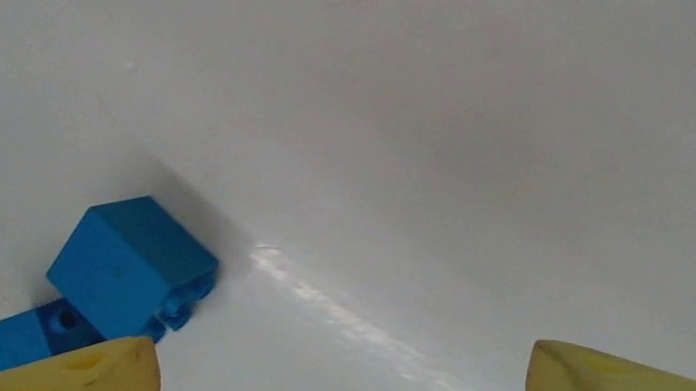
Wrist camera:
aim check on the blue lego at [129, 266], tolerance 31mm
Format: JSON

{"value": false}

How far forward along the approach axis does the blue lego at [129, 266] sit relative to the gripper's fingertips? [mm] Format: JSON

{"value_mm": 62}

